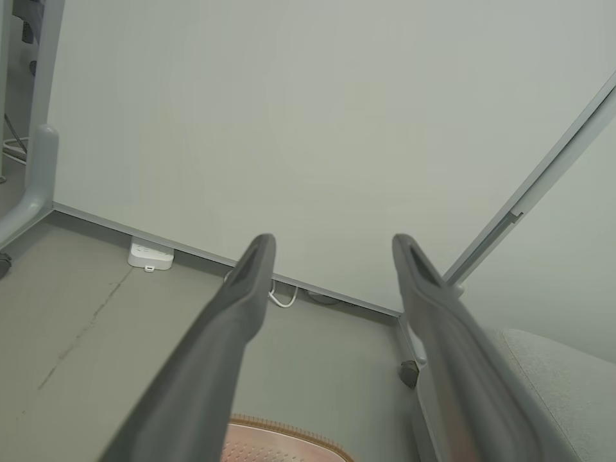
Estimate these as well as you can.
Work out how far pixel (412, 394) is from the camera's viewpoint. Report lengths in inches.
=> That's 31.2 in.
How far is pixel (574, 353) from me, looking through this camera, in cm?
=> Approximately 56.8 cm.
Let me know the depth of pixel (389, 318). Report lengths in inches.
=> 39.6 in, roughly.
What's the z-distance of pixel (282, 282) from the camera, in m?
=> It's about 0.930 m away.
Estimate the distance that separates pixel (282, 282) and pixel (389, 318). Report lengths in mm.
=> Estimated: 371 mm.
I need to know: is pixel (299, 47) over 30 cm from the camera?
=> Yes.
